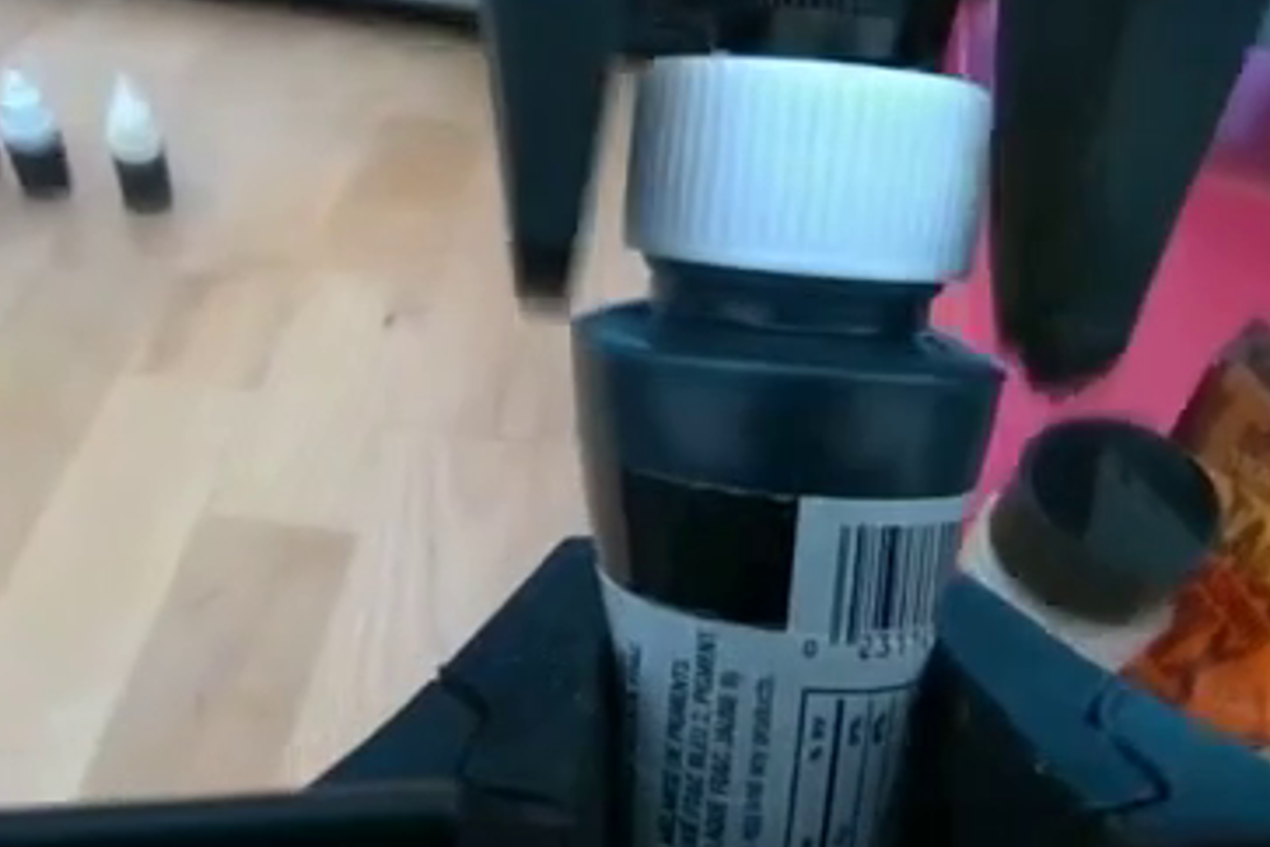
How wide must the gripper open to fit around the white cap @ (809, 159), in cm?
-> 1.4 cm.
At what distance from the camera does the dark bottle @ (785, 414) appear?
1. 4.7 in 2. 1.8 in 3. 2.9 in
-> 3
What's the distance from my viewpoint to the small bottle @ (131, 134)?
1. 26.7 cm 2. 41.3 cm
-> 2
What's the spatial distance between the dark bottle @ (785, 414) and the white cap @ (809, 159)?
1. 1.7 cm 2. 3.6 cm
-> 1
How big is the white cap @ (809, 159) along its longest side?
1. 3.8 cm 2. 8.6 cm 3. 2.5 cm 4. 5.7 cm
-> 3
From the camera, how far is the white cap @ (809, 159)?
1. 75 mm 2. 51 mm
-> 1
